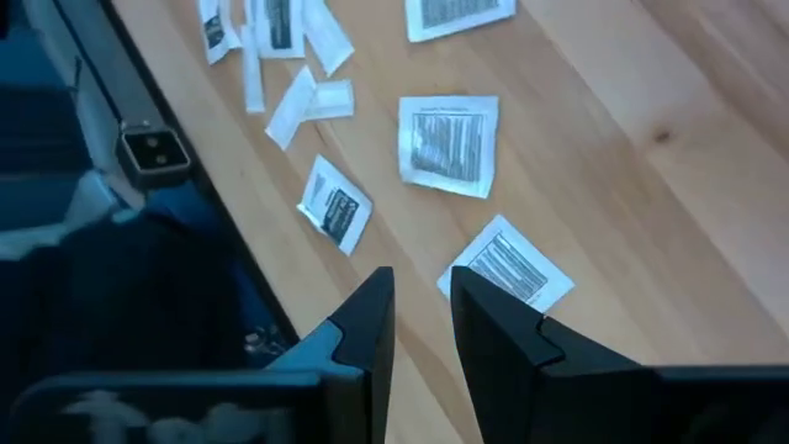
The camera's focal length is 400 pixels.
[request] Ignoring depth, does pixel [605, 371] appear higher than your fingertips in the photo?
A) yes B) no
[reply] B
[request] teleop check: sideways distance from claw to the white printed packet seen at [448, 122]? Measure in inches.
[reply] right by 0.7in
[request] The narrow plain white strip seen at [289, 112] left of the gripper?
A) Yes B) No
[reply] A
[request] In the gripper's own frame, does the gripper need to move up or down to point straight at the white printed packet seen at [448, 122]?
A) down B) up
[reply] B
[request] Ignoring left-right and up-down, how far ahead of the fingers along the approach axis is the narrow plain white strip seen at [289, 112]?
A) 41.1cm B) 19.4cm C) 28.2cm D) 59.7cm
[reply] B
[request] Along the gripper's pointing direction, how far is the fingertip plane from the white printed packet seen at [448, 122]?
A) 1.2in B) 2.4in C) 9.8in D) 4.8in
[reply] D
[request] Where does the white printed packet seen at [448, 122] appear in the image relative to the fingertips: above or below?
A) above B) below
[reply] A
